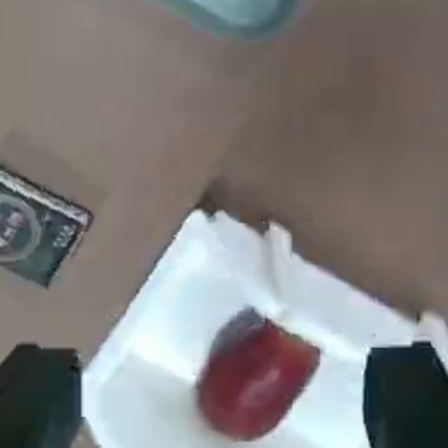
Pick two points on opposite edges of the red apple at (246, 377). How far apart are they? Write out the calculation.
Physical span ≈ 6.4 cm
Edge pixels: (207, 355), (293, 404)
Span in pixels = √((293 - 207)² + (404 - 355)²) = 99 px
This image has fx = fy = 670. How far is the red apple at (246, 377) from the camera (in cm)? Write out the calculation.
Distance = focal length × physical span / span in pixels = 670 × 6.4 / 99 = 43.3 cm
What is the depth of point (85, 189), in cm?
44.7
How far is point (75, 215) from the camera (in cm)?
43.9
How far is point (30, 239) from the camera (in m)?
0.43
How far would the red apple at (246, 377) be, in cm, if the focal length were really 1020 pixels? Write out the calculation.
Distance = focal length × physical span / span in pixels = 1020 × 6.4 / 99 = 65.9 cm
